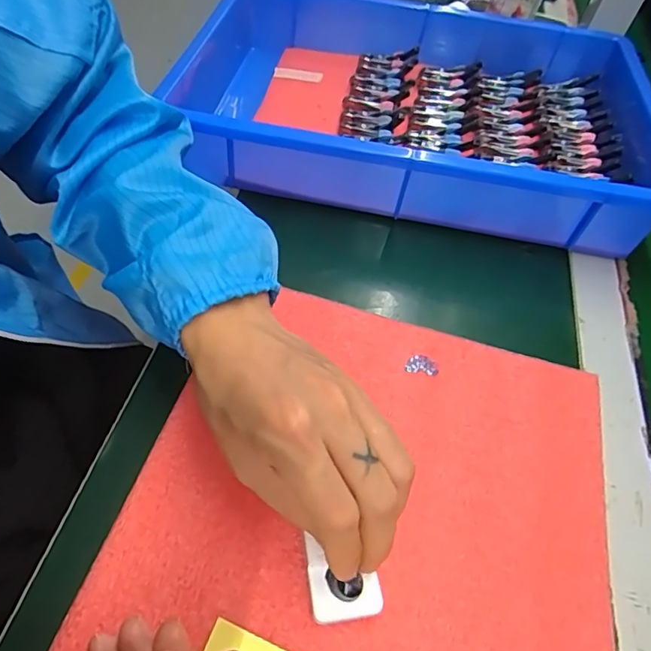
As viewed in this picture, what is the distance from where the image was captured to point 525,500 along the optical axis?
317 mm

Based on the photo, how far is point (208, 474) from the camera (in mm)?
304

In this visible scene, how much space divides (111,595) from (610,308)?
0.399 m

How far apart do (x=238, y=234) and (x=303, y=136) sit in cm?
13.8

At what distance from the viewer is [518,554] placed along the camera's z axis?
29.7 cm

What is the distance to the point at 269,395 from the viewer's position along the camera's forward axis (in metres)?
0.229

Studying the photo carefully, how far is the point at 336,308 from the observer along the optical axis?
38.4cm

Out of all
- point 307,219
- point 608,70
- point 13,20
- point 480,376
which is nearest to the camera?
point 13,20

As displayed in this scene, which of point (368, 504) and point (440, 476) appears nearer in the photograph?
point (368, 504)

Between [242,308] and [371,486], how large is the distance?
4.46 inches

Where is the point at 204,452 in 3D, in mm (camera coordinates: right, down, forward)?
(-74, 76, 311)

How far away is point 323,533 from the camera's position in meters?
0.228

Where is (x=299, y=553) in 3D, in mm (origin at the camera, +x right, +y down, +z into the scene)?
(-15, 124, 286)

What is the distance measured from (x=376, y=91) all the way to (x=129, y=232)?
1.136 feet

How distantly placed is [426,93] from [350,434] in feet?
1.431

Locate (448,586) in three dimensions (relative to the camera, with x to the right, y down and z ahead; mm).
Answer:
(65, 138, 284)

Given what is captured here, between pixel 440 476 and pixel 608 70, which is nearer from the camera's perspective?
pixel 440 476

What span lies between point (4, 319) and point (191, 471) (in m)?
0.155

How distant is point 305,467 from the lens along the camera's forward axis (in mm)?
218

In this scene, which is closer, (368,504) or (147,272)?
(368,504)

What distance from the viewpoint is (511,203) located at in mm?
412

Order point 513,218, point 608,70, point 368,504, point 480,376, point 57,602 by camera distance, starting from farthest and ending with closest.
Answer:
point 608,70, point 513,218, point 480,376, point 57,602, point 368,504

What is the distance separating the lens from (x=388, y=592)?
0.917ft
